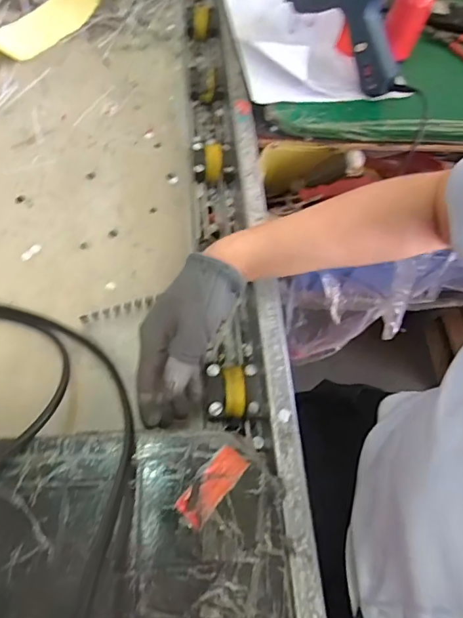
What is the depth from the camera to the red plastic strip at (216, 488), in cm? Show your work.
Opposite edges: (238, 451), (184, 520)
Physical size parallel to the image plane ~ 6.9 cm
Size in the image = sqrt((238 - 184)**2 + (520 - 451)**2) = 88 px
Focal length ~ 450 px
Distance = focal length * physical size / size in the image = 450 * 6.9 / 88 = 35.3 cm
